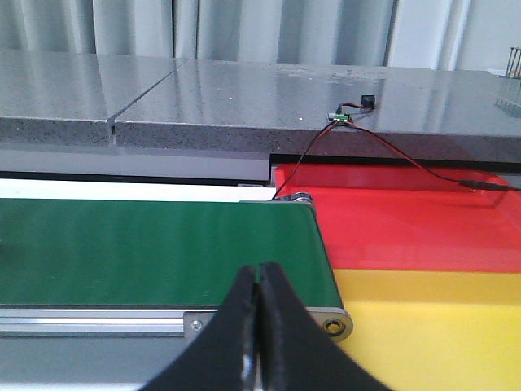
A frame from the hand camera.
Is the red tray located at (386, 217) positioned to the left or right of the gripper in this frame?
Right.

Estimate how much forward motion is left before the fingertips draw even with the red tray located at (386, 217). Report lengths in centimeters.
37.6 centimetres.

